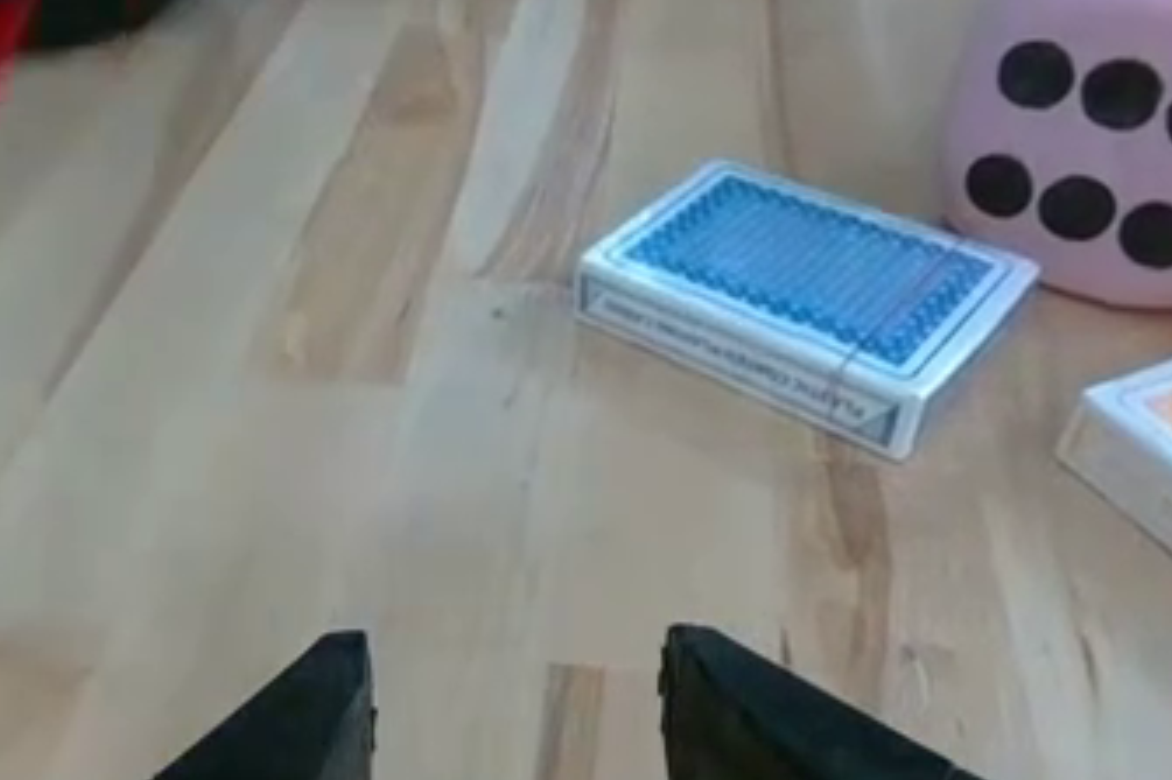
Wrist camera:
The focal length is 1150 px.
which way would the flat blue card box @ [806, 295] have to go, left or right, to be in the middle of the frame horizontally?
A: left B: right
Answer:
A
For grasp planning: is the width of the flat blue card box @ [806, 295] more than 20 cm?
A: No B: Yes
Answer:
A
